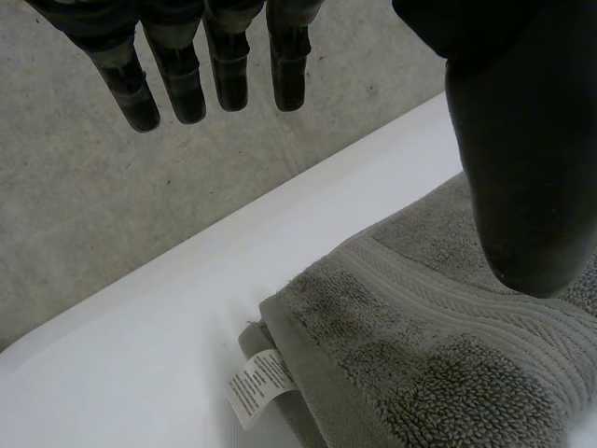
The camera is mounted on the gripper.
The depth of the spot at (123, 244) is 60.4cm.
Looking at the spot at (109, 351) and the spot at (77, 70), what sits nearer the lens is the spot at (109, 351).
The spot at (404, 61) has a depth from the camera of 73.1cm.
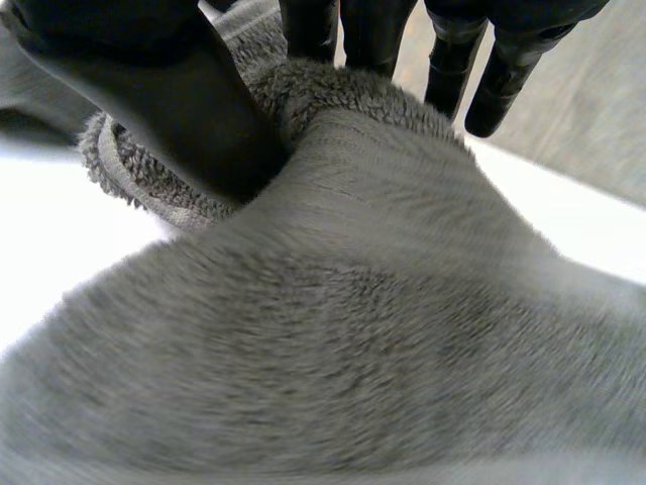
The depth of the spot at (603, 190) is 60.4cm.
The spot at (569, 65) has a depth from the camera of 60.1cm.
